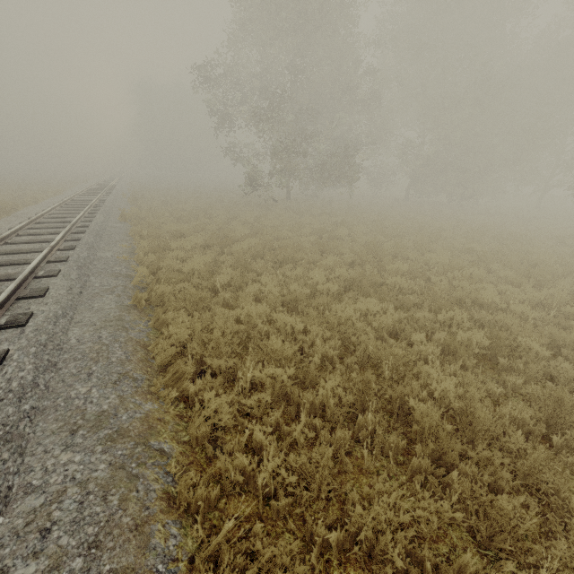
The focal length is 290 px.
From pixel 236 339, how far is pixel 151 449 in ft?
7.64

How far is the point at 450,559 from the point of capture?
104 inches

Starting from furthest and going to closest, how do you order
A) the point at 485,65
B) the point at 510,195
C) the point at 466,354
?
1. the point at 510,195
2. the point at 485,65
3. the point at 466,354

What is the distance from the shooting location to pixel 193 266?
8.62m

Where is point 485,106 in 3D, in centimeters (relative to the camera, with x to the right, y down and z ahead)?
(1509, -1373, 2180)

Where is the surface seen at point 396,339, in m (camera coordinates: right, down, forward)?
(2.35, 1.12, 6.14)

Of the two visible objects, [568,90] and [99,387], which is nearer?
[99,387]

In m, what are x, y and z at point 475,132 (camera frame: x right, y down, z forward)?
(16.07, -13.16, 24.42)

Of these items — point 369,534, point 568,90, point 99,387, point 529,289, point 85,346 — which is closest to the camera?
point 369,534

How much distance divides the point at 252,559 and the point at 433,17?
106ft

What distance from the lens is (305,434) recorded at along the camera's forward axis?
3.83m

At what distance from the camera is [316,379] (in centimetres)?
456

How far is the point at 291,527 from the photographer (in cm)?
282

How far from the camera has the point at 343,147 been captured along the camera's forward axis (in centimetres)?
2122

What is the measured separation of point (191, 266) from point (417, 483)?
23.0 feet

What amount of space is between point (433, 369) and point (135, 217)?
1625 cm

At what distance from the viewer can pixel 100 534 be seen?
2.28 metres

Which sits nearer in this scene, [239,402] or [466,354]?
[239,402]

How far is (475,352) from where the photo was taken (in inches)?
205

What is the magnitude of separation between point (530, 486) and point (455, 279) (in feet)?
20.0
